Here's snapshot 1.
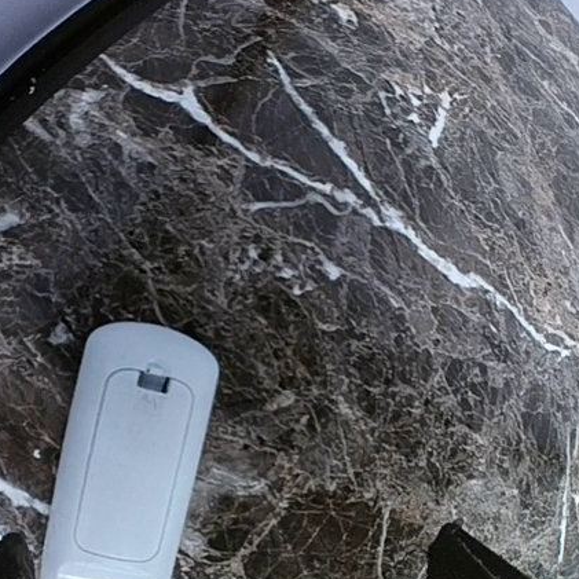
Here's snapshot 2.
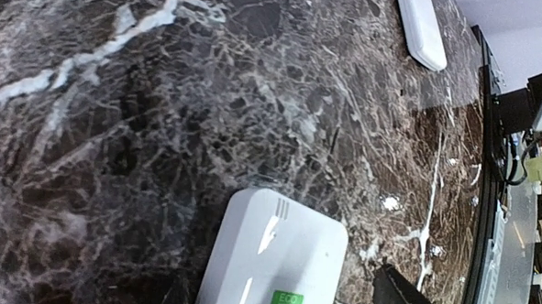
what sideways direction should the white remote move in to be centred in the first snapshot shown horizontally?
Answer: Right
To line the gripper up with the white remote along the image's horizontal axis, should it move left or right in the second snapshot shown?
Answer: Right
